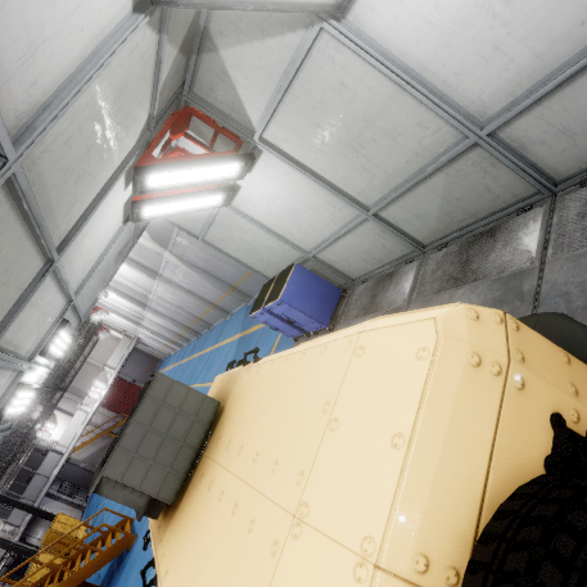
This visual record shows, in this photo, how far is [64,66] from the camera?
236 cm

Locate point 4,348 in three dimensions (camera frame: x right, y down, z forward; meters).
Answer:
(-3.06, 0.58, 4.30)

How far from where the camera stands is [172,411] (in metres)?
2.88

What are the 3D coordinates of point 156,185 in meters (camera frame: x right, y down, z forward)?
(-1.82, -1.44, 5.34)

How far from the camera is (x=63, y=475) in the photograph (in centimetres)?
4692

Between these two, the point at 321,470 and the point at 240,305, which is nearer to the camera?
the point at 321,470

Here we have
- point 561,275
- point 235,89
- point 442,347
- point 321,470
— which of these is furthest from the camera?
point 235,89

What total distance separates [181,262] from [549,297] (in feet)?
48.1

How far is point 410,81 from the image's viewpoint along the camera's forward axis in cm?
378

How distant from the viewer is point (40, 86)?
2.25m

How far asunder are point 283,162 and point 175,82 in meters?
1.64

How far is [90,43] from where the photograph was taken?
248 centimetres

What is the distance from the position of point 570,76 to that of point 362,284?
15.2 ft

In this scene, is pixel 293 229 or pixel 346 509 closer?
pixel 346 509

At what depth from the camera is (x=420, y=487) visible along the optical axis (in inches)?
48.5

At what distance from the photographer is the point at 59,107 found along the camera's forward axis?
2.45 metres

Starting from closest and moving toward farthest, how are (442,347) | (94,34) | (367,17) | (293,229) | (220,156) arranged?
1. (442,347)
2. (94,34)
3. (367,17)
4. (220,156)
5. (293,229)

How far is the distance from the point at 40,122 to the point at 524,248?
4.37 m

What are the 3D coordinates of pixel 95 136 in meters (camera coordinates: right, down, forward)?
(-1.68, -1.34, 3.40)

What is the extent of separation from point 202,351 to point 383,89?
21.2 meters

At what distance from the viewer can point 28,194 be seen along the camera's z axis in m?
2.72

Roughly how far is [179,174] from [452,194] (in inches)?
135

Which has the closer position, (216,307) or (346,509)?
(346,509)
